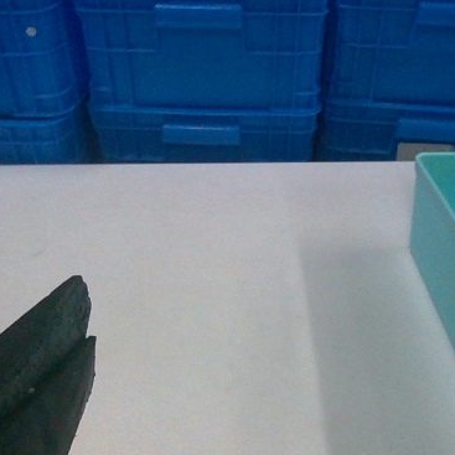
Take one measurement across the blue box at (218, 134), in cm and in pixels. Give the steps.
Actual size ~ 29.3 cm
Edges: (98, 133), (312, 136)
Size in pixels = sqrt((312 - 98)**2 + (136 - 133)**2) = 214 px
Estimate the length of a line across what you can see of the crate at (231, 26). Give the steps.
Actual size ~ 29.1 cm
Edges: (83, 26), (322, 26)
Size in pixels = 322 - 83 = 239 px
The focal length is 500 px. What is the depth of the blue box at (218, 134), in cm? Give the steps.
Distance from the camera = focal length * actual size / size in pixels = 500 * 29.3 / 214 = 68.5 cm
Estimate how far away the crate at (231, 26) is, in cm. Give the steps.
Distance from the camera = focal length * actual size / size in pixels = 500 * 29.1 / 239 = 60.9 cm
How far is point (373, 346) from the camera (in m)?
0.395
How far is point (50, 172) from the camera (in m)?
0.619
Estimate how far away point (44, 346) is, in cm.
8.4
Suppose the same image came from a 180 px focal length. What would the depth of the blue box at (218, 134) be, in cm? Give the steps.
Distance from the camera = focal length * actual size / size in pixels = 180 * 29.3 / 214 = 24.6 cm
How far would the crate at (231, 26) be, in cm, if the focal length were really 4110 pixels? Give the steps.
Distance from the camera = focal length * actual size / size in pixels = 4110 * 29.1 / 239 = 500.4 cm
